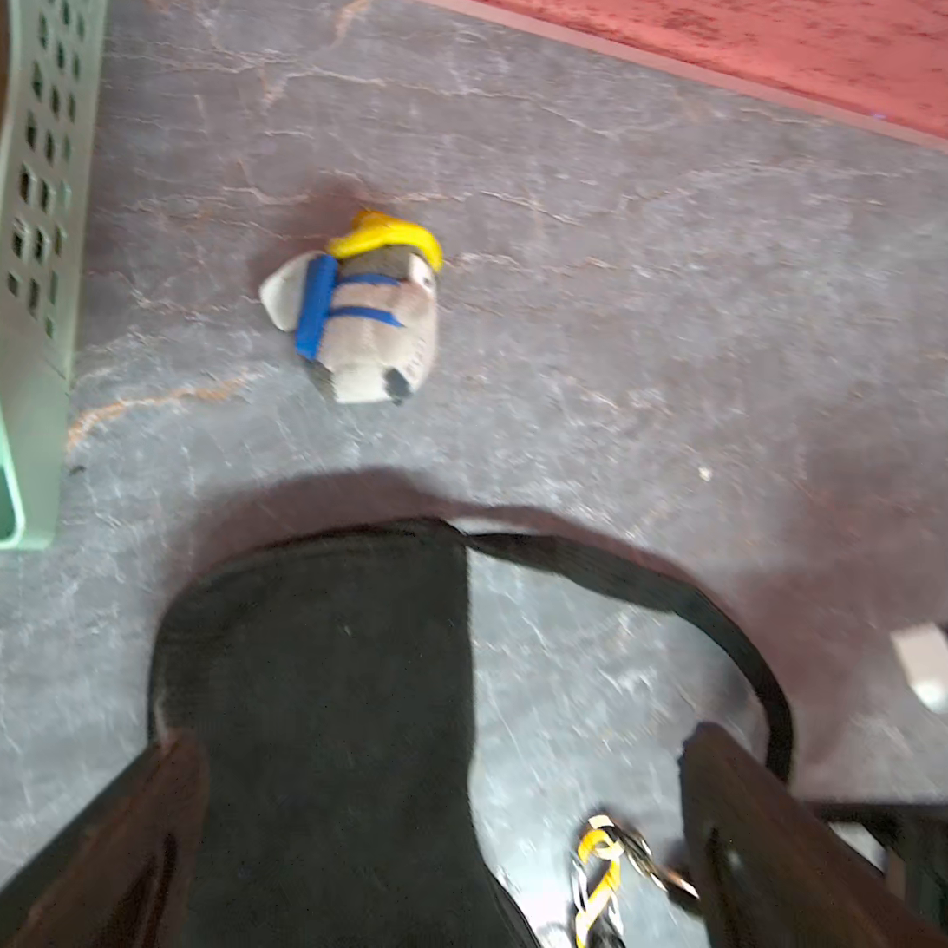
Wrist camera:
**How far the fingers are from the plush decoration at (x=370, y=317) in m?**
0.193 m

